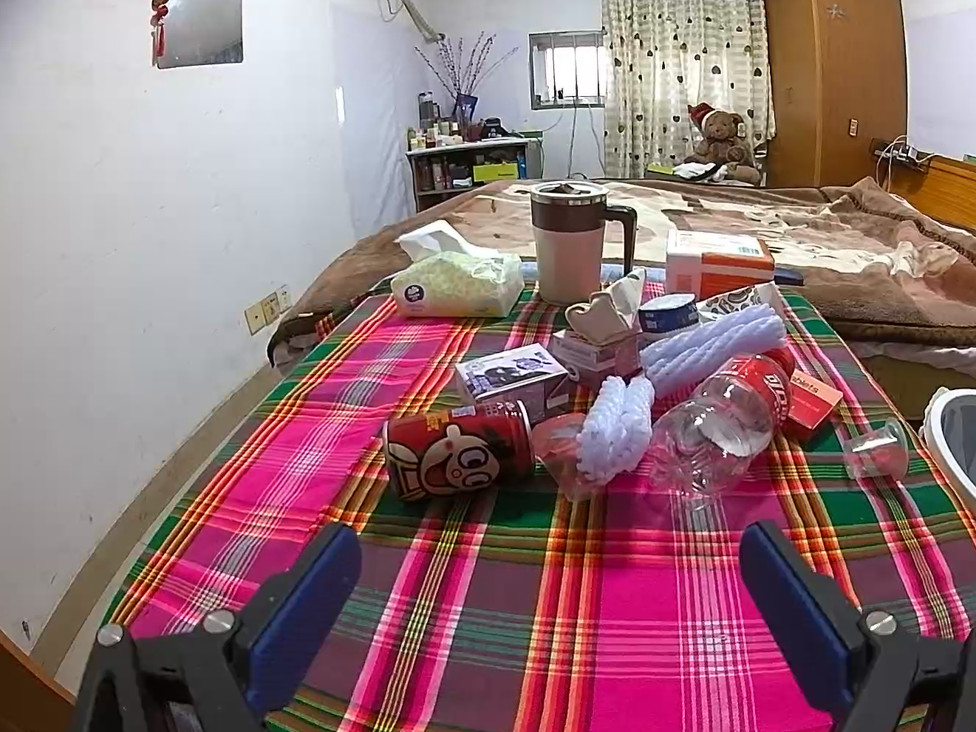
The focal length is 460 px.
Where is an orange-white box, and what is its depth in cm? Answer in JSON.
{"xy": [704, 264], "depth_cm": 47.5}
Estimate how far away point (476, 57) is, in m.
2.24
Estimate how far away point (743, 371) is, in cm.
26.7
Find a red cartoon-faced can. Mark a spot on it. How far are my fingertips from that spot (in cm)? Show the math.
Where the fingertips would meet: pixel (548, 513), depth ≈ 13.1 cm
Red cartoon-faced can: pixel (474, 447), depth ≈ 25.0 cm
Forward = object depth − fingertip depth = 25.0 − 13.1 = 11.9 cm
Right of the fingertips ≈ -4.1 cm
Down from the fingertips ≈ -0.6 cm
Distance = √(forward² + right² + down²) = √(11.9² + (-4.1)² + (-0.6)²) = 12.6 cm
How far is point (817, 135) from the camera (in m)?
1.62
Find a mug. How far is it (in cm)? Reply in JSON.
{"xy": [569, 213], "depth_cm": 45.4}
